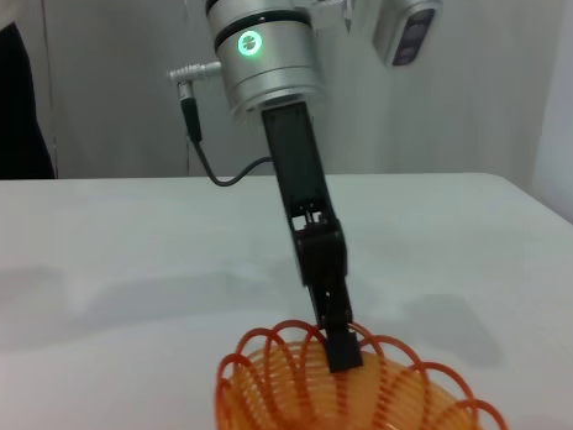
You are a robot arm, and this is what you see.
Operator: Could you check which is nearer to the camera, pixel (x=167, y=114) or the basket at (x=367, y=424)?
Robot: the basket at (x=367, y=424)
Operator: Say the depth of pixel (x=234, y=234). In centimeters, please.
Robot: 69.5 cm
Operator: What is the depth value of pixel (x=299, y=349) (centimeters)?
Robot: 42.2 cm
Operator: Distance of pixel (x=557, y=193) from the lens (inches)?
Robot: 33.9 in
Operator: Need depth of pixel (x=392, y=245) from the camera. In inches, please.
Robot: 27.5 in
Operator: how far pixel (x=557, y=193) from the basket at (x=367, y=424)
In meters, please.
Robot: 0.541 m
